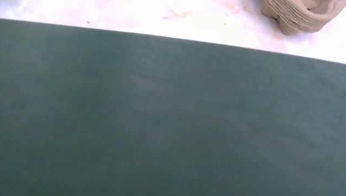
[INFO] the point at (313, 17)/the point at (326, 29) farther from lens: point at (326, 29)
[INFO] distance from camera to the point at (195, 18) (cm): 33.5
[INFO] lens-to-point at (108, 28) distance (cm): 31.4
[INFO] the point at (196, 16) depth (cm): 33.7
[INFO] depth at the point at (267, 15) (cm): 34.3
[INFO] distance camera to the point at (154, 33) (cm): 32.0
